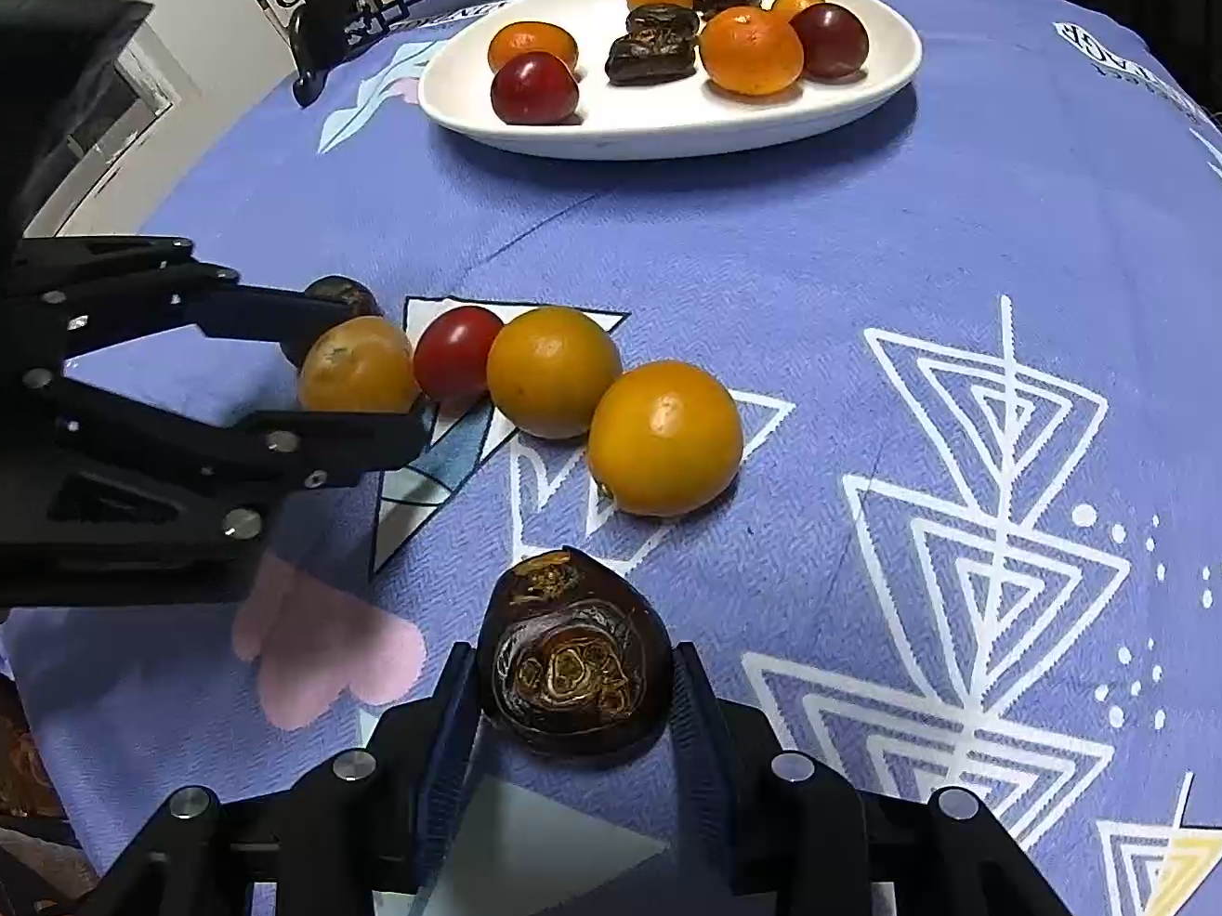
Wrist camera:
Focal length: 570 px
**Looking at the picture, what's the actual width of the wrinkled date?**
1.6 in.

